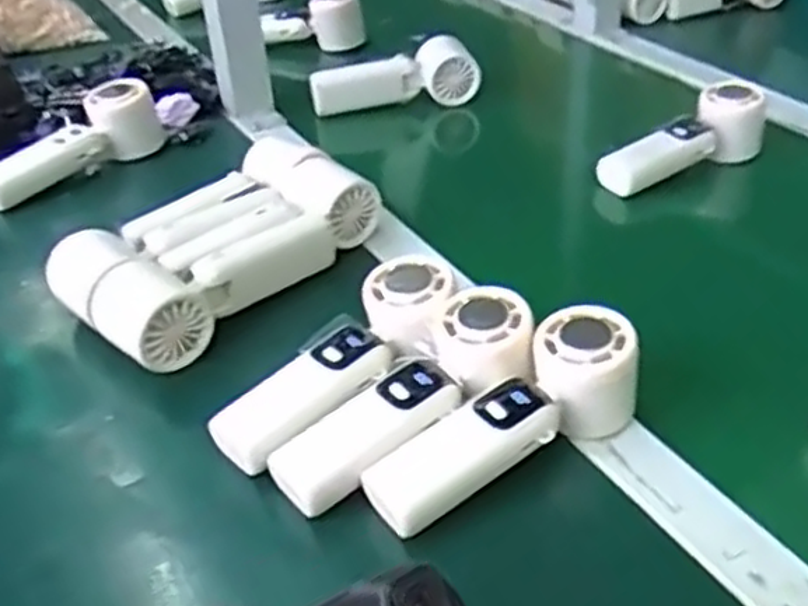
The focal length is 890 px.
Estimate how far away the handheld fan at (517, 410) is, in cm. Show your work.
Edges: (393, 531), (634, 327)
Actual span: about 17.3 cm
Apparent span = sqrt((634 - 393)^2 + (531 - 327)^2) = 316 px
Distance from the camera = focal length * actual span / apparent span = 890 * 17.3 / 316 = 48.7 cm
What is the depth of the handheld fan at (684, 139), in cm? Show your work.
Edges: (596, 165), (765, 113)
Actual span: about 15.4 cm
Apparent span = sqrt((765 - 596)^2 + (165 - 113)^2) = 177 px
Distance from the camera = focal length * actual span / apparent span = 890 * 15.4 / 177 = 77.4 cm
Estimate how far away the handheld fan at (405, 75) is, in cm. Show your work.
Edges: (309, 81), (481, 69)
Actual span: about 17.5 cm
Apparent span = sqrt((481 - 309)^2 + (81 - 69)^2) = 172 px
Distance from the camera = focal length * actual span / apparent span = 890 * 17.5 / 172 = 90.6 cm
